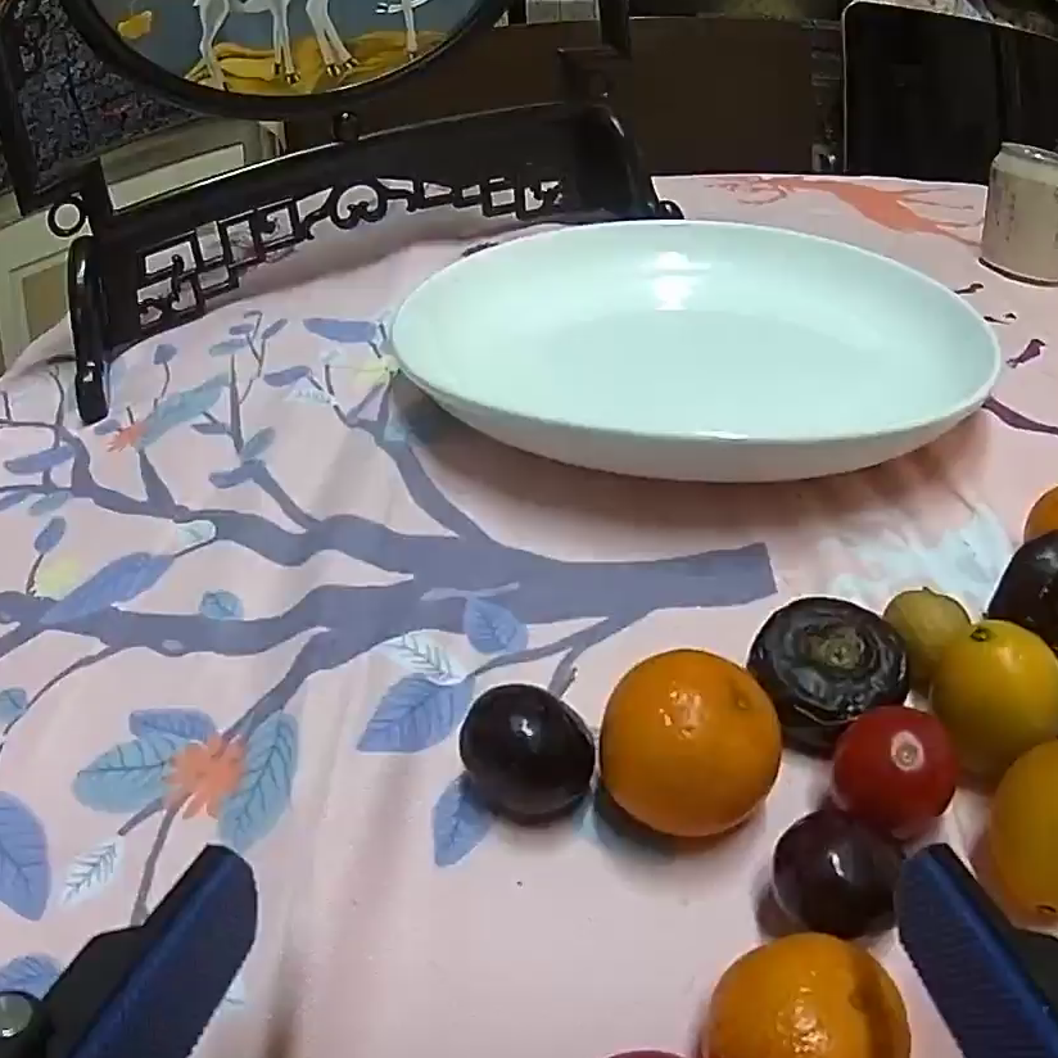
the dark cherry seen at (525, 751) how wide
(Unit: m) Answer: That'd be about 0.032 metres.
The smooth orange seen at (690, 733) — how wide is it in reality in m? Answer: Maybe 0.038 metres.
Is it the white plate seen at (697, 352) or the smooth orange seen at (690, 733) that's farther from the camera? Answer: Probably the white plate.
